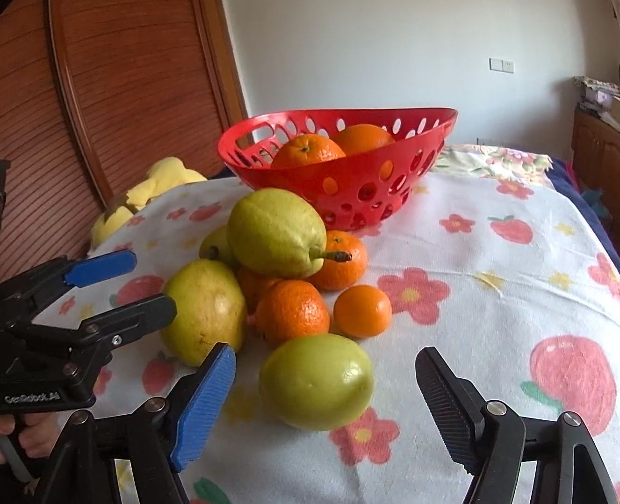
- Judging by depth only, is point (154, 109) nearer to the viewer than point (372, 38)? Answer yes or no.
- Yes
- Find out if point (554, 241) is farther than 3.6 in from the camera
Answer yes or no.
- Yes
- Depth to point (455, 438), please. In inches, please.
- Close to 2.6 in.
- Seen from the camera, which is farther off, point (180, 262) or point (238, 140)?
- Probably point (238, 140).
